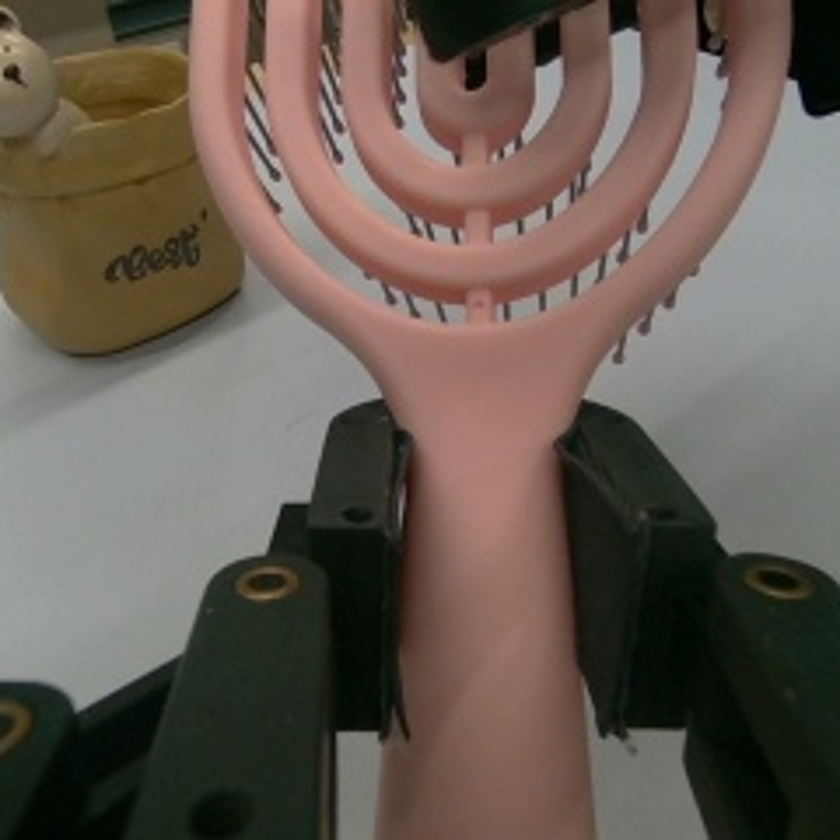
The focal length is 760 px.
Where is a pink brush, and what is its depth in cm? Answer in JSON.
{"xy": [481, 372], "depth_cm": 8.2}
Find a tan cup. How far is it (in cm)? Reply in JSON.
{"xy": [120, 253], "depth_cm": 24.1}
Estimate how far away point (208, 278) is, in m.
0.267
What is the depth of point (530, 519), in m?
0.081
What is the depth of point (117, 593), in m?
0.195
